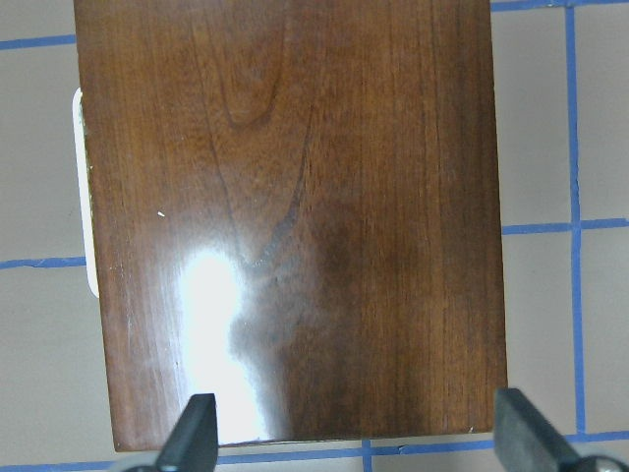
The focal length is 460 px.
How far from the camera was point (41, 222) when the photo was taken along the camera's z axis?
0.51 metres

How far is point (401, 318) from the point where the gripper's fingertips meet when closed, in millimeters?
138

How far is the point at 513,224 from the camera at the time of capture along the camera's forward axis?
498 millimetres

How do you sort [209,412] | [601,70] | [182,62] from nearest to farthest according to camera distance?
[209,412] → [182,62] → [601,70]

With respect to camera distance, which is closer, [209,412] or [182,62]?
[209,412]

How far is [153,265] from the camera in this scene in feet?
0.96

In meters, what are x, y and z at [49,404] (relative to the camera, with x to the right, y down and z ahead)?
(-0.307, 0.191, 0.521)

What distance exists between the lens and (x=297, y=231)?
0.951 feet

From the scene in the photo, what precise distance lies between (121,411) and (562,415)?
464 millimetres

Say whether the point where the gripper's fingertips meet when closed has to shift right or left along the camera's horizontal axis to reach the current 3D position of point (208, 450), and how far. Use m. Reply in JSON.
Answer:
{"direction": "left", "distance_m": 0.045}

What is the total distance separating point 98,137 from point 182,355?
14.9cm

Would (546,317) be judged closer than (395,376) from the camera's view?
No

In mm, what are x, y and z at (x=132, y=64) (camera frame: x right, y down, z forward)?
(-116, -109, 286)

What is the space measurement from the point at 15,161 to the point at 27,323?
18.2 centimetres

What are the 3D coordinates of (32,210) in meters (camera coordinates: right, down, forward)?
(-0.318, -0.030, 0.509)

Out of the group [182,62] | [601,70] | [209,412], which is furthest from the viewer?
[601,70]

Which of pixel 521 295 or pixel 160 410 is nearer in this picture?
pixel 160 410

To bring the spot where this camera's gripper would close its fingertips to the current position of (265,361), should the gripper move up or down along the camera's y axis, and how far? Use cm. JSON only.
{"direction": "down", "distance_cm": 2.2}

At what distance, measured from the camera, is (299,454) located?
521mm

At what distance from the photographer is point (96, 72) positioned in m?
0.29

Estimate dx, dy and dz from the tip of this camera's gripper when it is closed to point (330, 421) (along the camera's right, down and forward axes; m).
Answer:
(-0.004, 0.062, 0.136)

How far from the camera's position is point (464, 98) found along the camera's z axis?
284 millimetres

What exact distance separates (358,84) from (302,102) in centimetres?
3.7

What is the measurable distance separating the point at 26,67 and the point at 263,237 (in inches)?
15.84

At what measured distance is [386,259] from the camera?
0.951 feet

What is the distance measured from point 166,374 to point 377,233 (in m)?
0.16

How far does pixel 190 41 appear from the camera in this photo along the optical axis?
0.28 metres
